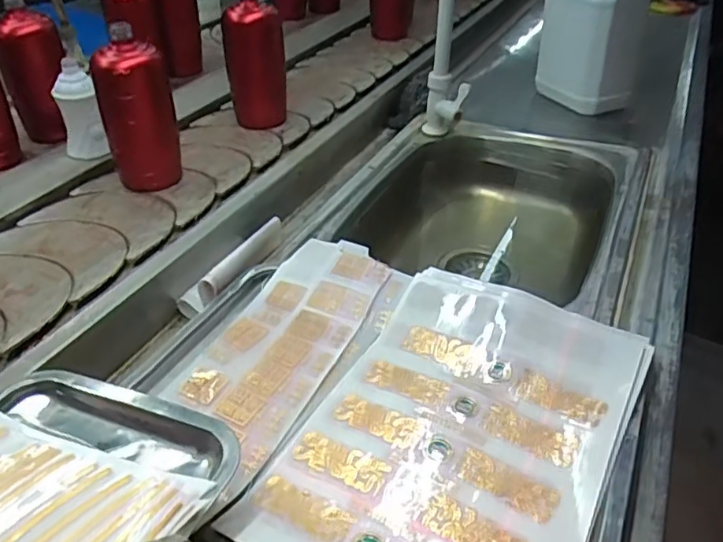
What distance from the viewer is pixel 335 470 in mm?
436

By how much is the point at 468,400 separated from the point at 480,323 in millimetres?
81

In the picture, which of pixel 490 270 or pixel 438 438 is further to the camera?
pixel 490 270

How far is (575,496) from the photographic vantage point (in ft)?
1.328

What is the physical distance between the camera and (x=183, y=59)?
3.708ft

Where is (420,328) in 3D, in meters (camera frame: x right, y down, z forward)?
(0.052, 0.051, 0.545)

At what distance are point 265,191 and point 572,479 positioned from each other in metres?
0.475

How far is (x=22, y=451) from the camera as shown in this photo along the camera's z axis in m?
0.401

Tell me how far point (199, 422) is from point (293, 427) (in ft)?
0.288

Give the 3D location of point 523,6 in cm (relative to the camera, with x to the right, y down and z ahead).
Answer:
(46.7, -76.4, 176.0)

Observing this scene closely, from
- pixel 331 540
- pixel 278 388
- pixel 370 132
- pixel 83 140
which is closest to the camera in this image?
pixel 331 540

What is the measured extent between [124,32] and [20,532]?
53.3cm

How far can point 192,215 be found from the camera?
0.701 meters

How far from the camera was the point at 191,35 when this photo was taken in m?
1.106

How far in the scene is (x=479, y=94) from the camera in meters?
1.118

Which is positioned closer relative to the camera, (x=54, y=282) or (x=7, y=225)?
(x=54, y=282)

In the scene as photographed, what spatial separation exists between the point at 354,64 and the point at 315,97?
0.596ft

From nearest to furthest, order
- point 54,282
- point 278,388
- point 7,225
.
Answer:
point 278,388
point 54,282
point 7,225

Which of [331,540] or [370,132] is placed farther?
[370,132]

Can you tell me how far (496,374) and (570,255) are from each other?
0.399 metres

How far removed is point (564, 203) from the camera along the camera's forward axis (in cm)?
85.6

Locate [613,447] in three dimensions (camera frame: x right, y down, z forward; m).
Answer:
(0.178, 0.124, 0.433)

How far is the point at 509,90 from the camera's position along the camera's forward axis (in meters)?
1.088
